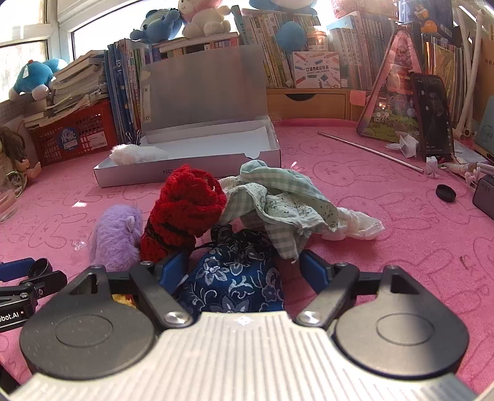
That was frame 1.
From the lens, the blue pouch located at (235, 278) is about 112 mm away.
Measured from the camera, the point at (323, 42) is 446 mm away.
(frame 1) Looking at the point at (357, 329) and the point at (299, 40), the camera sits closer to the point at (357, 329).
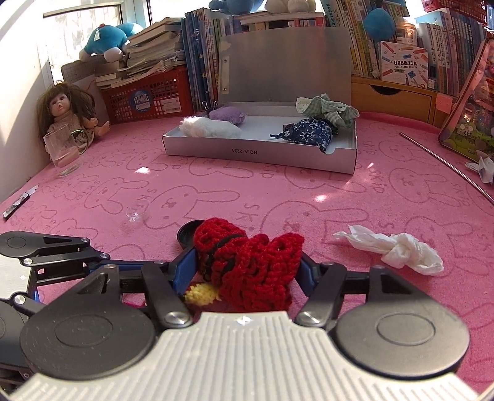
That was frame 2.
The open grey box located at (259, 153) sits 299 mm from the camera.
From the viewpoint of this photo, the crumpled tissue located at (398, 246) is 146 mm away.
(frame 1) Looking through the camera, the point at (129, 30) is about 587 mm away.
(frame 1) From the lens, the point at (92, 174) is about 399 mm away.
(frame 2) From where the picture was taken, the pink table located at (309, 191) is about 248 mm away.
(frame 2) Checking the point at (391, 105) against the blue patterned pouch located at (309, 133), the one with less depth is the blue patterned pouch located at (309, 133).
